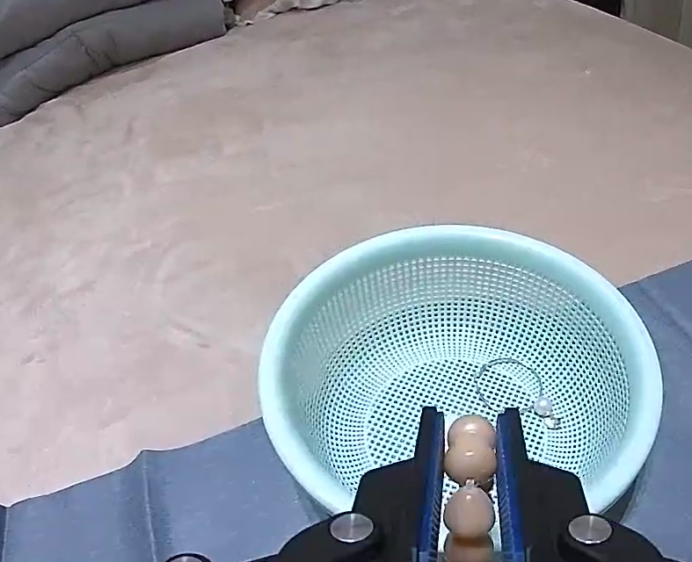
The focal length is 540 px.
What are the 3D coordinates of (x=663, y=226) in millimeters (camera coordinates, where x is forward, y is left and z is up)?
(414, -275, 50)

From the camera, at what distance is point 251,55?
0.92 meters

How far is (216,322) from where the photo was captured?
41.9 centimetres

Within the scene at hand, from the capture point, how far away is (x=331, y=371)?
330 mm

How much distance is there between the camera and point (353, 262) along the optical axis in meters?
0.32

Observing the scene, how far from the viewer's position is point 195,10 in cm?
105.7

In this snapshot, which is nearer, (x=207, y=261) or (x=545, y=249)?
(x=545, y=249)

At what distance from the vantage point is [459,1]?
1025 millimetres

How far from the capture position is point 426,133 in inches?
23.21

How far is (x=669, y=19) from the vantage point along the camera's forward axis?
4.061 ft

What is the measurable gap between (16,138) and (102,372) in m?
0.77

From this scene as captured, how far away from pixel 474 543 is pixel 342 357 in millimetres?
238

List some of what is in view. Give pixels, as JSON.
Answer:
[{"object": "orange bead bracelet", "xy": [469, 493]}, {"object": "mint plastic mesh basket", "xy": [327, 299]}]

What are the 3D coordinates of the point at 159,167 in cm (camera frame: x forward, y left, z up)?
(64.0, 23.7, 13.9)

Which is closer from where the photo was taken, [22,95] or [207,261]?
[207,261]

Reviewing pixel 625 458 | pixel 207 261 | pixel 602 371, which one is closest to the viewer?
pixel 625 458

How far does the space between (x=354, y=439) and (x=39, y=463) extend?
24.9cm

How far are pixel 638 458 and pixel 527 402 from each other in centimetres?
11.2
